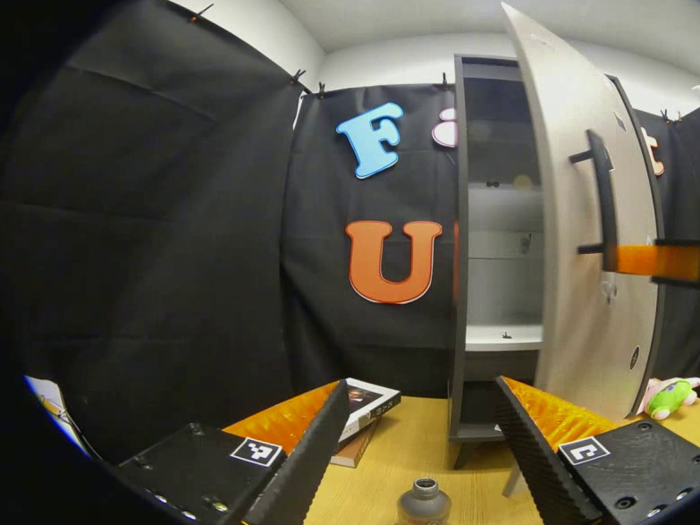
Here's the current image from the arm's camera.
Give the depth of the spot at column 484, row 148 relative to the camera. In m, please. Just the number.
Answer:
0.629
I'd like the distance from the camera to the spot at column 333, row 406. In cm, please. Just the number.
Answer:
12.7
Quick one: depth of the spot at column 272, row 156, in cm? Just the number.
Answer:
94.2
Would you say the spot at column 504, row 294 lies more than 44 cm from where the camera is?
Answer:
yes
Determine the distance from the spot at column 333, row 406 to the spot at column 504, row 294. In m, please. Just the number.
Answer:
0.604
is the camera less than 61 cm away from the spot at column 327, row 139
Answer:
no
